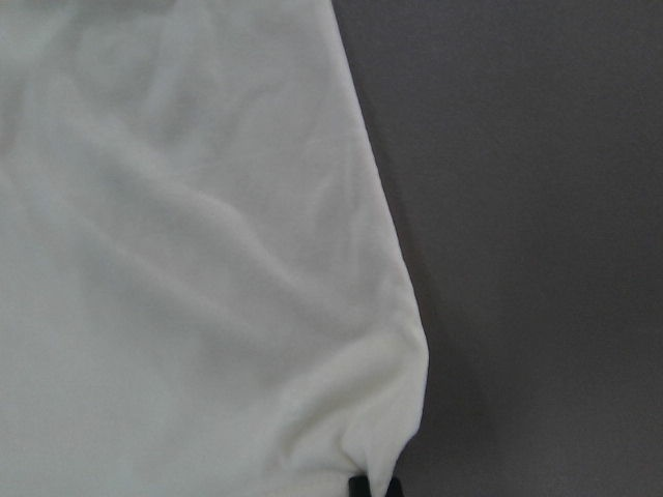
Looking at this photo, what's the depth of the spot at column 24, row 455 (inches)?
6.7
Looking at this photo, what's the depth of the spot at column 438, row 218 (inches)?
6.1
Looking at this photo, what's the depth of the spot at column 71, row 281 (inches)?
6.5
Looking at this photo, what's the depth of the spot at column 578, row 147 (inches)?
5.9
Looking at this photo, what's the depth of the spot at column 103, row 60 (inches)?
6.2
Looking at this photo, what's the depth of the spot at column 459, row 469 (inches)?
6.4
